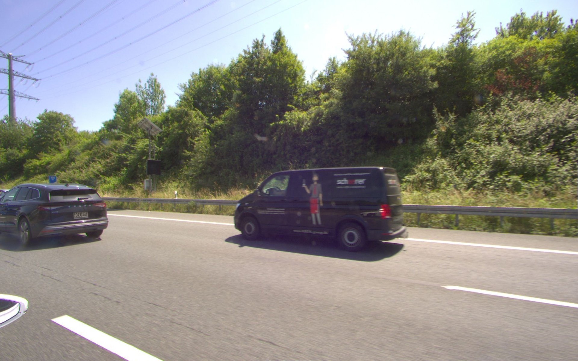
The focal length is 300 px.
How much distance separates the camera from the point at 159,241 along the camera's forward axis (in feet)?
27.1

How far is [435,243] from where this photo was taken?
785 centimetres

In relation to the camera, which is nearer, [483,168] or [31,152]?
[483,168]

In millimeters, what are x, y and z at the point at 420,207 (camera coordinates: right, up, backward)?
(5074, -801, -11459)

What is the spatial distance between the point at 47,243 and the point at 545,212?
1492cm

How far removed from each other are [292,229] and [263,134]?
55.3ft

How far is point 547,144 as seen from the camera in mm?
13533

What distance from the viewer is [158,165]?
23039 mm

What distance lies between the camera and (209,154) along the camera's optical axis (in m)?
25.8

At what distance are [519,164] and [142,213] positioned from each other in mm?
19391

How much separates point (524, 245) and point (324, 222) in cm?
533

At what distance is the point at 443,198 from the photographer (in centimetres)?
1331

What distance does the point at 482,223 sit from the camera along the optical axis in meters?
10.6

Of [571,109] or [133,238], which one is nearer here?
[133,238]

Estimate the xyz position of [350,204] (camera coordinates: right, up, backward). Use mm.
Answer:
(1409, -402, -6786)

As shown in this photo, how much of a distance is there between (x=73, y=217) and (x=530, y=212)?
1381cm

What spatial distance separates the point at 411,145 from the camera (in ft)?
61.7

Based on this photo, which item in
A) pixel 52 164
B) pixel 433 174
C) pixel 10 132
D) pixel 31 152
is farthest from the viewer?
pixel 10 132

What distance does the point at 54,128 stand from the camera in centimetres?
5330

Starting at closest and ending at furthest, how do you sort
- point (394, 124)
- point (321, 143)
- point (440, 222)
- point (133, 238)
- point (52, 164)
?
point (133, 238) → point (440, 222) → point (394, 124) → point (321, 143) → point (52, 164)

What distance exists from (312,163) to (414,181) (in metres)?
7.02

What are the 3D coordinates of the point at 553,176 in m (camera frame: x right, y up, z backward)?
(10.96, 0.39, -12.25)

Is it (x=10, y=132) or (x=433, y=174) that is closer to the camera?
(x=433, y=174)
